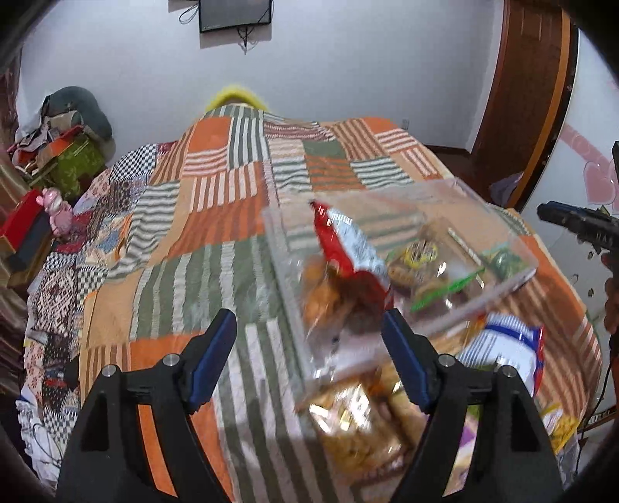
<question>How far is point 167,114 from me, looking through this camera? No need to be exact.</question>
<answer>1.10 m</answer>
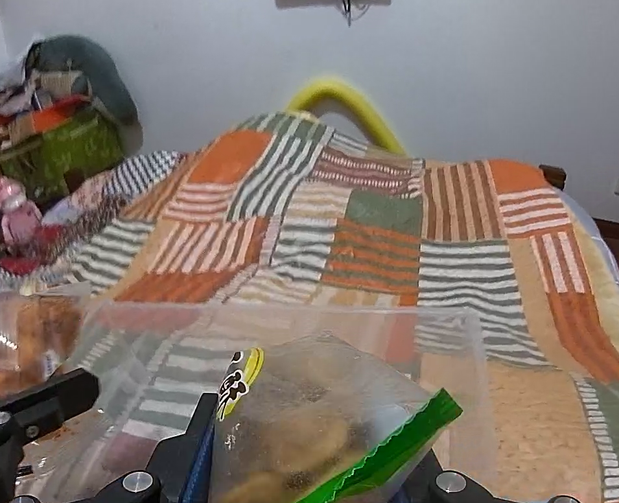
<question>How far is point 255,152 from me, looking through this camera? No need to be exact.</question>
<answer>0.74 m</answer>
